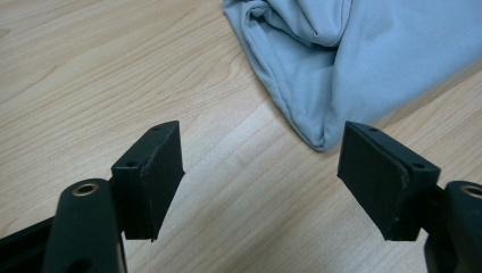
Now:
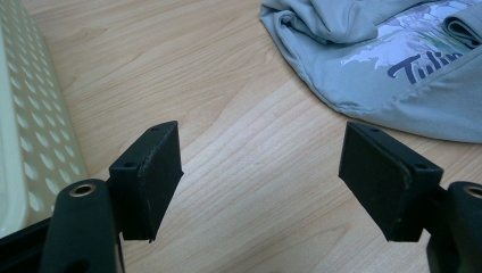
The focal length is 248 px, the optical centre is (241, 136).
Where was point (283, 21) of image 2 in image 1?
[253, 15]
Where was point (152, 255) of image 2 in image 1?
out of view
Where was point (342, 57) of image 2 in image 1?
[334, 65]
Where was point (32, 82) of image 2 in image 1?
out of view
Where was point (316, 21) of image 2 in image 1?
[298, 16]
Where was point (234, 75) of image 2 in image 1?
[185, 99]
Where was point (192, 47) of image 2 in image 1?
[129, 56]
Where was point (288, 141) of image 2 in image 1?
[259, 207]
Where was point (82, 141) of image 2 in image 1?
out of view
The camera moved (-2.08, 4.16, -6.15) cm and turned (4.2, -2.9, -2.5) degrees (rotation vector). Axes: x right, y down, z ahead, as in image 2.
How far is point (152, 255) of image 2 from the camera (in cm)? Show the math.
In image 1: out of view, so can't triangulate
Depth ≈ 14.1 cm
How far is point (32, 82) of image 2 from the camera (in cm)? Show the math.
In image 1: out of view, so can't triangulate
Depth ≈ 15.2 cm
